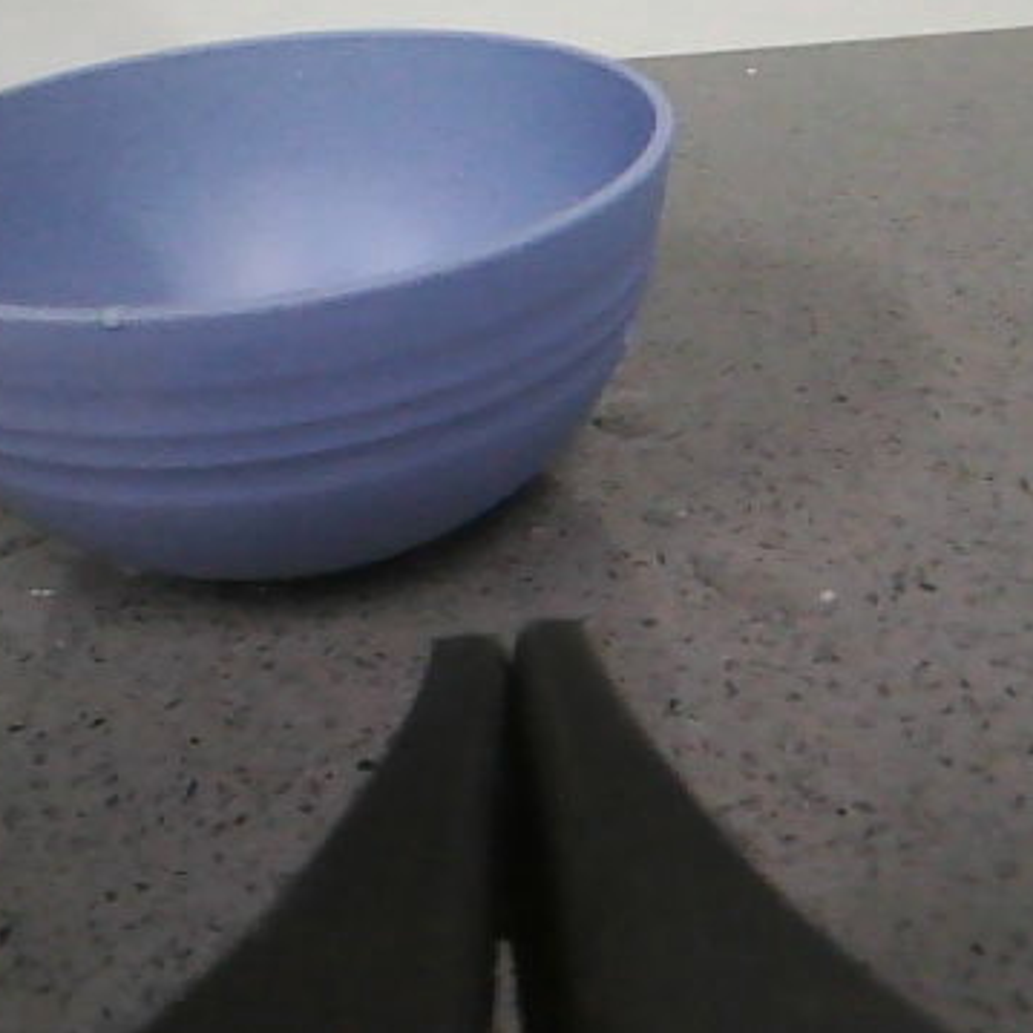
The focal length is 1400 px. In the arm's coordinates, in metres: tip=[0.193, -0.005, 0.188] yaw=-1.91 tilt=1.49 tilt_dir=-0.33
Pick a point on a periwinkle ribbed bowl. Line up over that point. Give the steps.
Periwinkle ribbed bowl: at (257, 306)
Spot straight below the gripper: below the image
Gap right in the image ≈ -0.034 m
Gap up in the image ≈ 0.081 m
Image right, in the arm's axes = (cos(yaw), sin(yaw)) = (cos(-1.91), sin(-1.91)) = (-0.333, -0.943)
Image up, in the arm's axes = (-sin(yaw), cos(yaw)) = (0.943, -0.333)
Move = gap right * image right + gap up * image up = -0.034 * (-0.333, -0.943) + 0.081 * (0.943, -0.333) = (0.088, 0.005) m
New position = tip + move = (0.193, -0.005) + (0.088, 0.005) = (0.281, 0.000) m
Distance to move = sqrt(0.088^2 + 0.005^2) = 0.088 m
Already lined up (within 0.02 m)? 0.088 >= 0.02, so no
